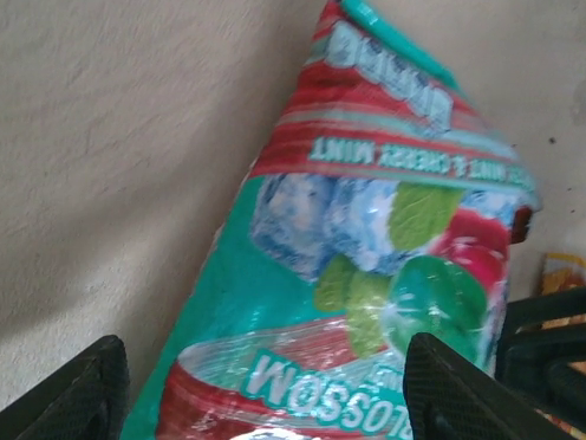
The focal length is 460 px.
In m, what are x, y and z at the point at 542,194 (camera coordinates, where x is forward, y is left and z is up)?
(0.230, -0.120, 0.013)

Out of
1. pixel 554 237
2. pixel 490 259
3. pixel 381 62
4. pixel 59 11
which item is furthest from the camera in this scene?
pixel 554 237

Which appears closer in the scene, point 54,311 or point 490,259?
point 54,311

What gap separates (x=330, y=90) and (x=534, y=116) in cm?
14.3

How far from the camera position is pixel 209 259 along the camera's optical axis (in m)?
0.115

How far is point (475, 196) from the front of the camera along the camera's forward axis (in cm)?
13.1

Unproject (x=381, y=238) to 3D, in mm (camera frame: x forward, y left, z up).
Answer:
(116, -21, -4)

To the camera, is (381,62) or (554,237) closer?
(381,62)

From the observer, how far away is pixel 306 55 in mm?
133

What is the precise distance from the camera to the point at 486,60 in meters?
0.185

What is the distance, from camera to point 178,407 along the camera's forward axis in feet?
0.339

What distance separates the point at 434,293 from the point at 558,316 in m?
0.096

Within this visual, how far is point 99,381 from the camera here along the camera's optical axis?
80 mm

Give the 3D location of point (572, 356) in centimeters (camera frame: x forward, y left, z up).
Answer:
(14.3, -8.2, -4.0)

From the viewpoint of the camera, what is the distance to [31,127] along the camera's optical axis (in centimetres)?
9.4

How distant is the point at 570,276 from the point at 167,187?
0.210 meters

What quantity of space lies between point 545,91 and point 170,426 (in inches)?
8.25

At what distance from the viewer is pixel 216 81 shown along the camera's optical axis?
11.8 centimetres

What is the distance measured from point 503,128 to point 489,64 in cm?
2.9

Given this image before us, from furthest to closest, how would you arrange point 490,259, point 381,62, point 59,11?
point 490,259 > point 381,62 > point 59,11

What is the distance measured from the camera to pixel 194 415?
104 millimetres

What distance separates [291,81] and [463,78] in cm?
8.2

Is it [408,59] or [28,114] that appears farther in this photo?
[408,59]
